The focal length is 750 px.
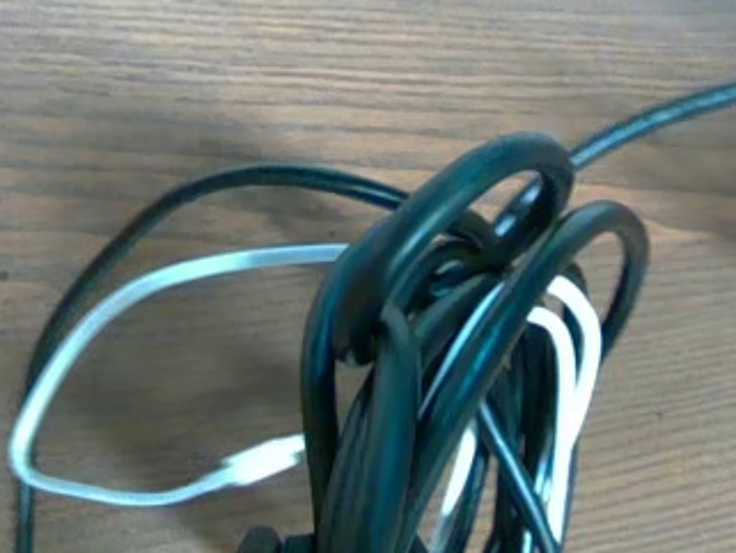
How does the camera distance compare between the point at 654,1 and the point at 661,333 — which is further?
the point at 654,1

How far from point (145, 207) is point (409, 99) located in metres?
0.13

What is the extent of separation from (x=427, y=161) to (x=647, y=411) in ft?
0.45

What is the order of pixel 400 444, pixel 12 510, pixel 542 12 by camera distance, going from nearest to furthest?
pixel 400 444
pixel 12 510
pixel 542 12

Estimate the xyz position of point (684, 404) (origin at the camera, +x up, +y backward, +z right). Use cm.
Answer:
(-5.3, -30.7, 12.9)

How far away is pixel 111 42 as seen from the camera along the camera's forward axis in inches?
11.57

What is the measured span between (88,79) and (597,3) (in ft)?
0.85

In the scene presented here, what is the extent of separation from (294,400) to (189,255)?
0.212 ft

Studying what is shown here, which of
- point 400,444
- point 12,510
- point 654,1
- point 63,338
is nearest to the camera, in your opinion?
point 400,444

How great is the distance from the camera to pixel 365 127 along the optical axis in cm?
31.5

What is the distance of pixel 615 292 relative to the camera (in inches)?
11.34

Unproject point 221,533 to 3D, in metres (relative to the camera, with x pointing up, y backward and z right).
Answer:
(-0.082, -0.232, -0.047)

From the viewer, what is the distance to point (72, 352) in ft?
0.79

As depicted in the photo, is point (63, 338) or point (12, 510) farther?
point (63, 338)

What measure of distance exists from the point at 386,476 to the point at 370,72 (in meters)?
0.27

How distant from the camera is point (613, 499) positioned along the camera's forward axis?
28.0 cm

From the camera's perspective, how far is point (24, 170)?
261 millimetres

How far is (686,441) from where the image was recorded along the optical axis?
300 millimetres

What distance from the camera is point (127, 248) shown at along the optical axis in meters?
0.26

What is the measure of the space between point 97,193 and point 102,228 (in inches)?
0.55

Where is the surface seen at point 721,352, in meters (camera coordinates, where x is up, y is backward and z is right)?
(-0.033, -0.324, 0.152)

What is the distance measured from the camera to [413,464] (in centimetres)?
8.5

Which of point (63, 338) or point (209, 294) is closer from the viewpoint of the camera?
point (63, 338)
